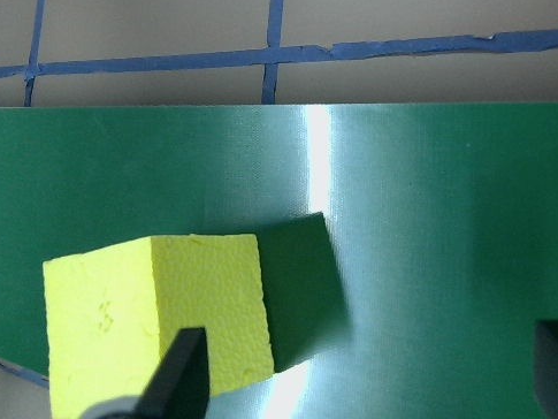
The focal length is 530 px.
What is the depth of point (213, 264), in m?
0.211
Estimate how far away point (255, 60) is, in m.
0.330
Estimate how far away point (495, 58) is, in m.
0.260
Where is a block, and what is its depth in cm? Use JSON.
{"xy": [159, 326], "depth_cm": 18.7}
